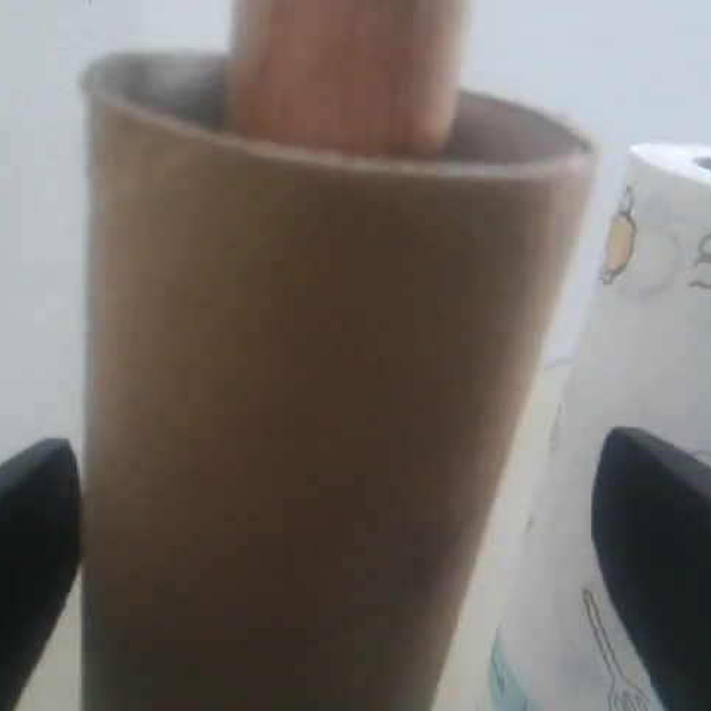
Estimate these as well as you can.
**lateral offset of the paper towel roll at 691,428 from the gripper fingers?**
8.2 centimeters right

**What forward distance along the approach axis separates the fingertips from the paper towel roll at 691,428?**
approximately 5.4 centimeters

